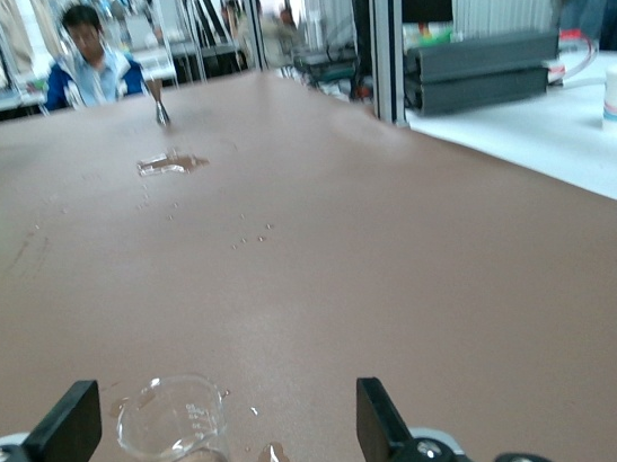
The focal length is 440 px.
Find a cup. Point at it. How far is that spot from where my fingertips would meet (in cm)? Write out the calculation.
Where the fingertips would meet: at (230, 383), depth ≈ 16.4 cm
Cup: at (172, 426), depth ≈ 26.9 cm
Ahead = object depth - fingertip depth = 26.9 - 16.4 = 10.5 cm
Right of the fingertips ≈ -4.3 cm
Down from the fingertips ≈ 6.5 cm
Distance = √(ahead² + right² + down²) = √(10.5² + (-4.3)² + 6.5²) = 13.1 cm
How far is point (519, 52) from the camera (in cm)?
79.0
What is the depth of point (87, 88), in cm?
235.7
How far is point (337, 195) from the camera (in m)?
0.546
